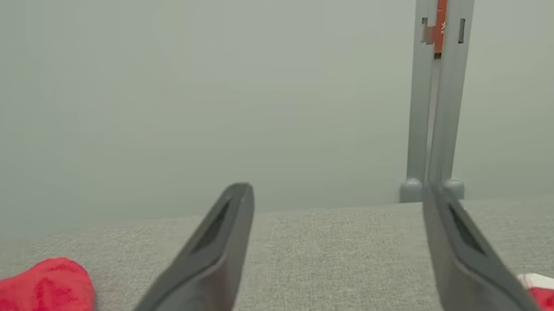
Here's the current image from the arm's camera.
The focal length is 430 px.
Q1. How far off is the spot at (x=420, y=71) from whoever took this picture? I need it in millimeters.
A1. 621 mm

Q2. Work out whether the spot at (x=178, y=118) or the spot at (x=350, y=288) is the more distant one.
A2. the spot at (x=178, y=118)

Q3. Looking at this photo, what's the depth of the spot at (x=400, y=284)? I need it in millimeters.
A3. 285 mm

